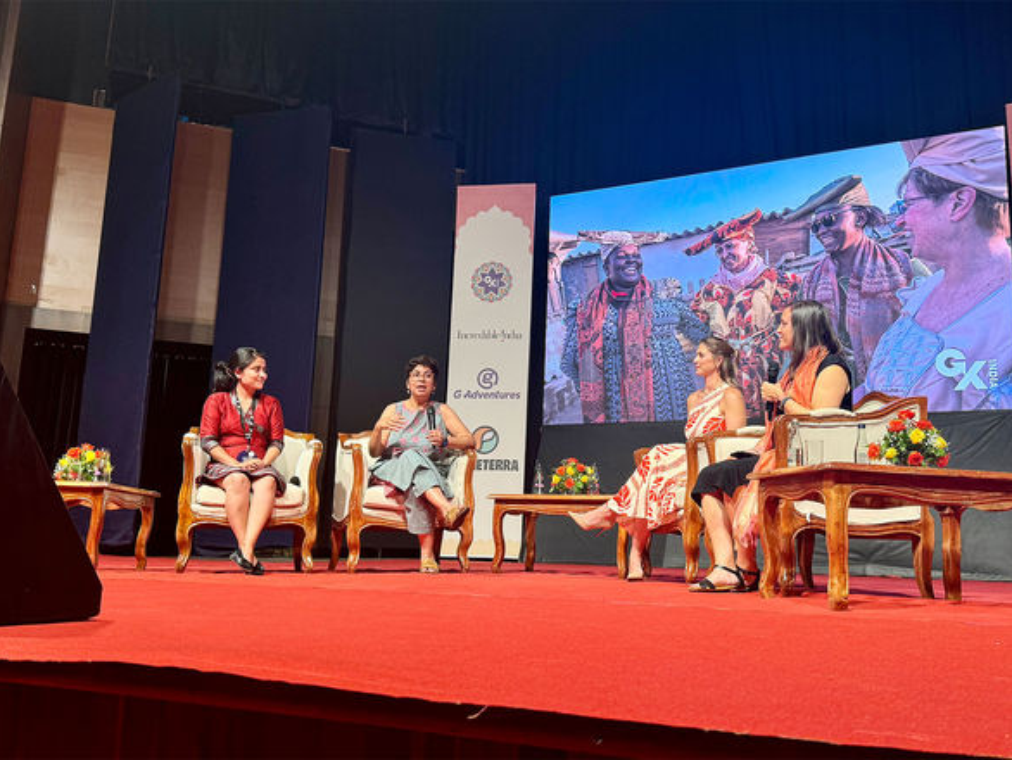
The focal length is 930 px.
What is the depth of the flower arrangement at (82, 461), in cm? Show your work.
Endpoints: (53, 468), (113, 468)
Real span ≈ 31.8 cm
Span in pixels = 113 − 53 = 60 px
Distance = focal length × real span ÷ span in pixels = 930 × 31.8 ÷ 60 = 492.9 cm
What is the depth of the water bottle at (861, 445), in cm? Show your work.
Endpoints: (863, 424), (861, 463)
Real span ≈ 15.7 cm
Span in pixels = √((863 − 861)² + (463 − 424)²) = 39 px
Distance = focal length × real span ÷ span in pixels = 930 × 15.7 ÷ 39 = 374.4 cm
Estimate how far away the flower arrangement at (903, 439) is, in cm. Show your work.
Endpoints: (867, 446), (949, 445)
Real span ≈ 29.7 cm
Span in pixels = √((949 − 867)² + (446 − 445)²) = 82 px
Distance = focal length × real span ÷ span in pixels = 930 × 29.7 ÷ 82 = 336.8 cm
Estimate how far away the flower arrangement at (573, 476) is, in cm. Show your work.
Endpoints: (549, 476), (598, 476)
Real span ≈ 32.0 cm
Span in pixels = 598 − 549 = 49 px
Distance = focal length × real span ÷ span in pixels = 930 × 32.0 ÷ 49 = 607.3 cm
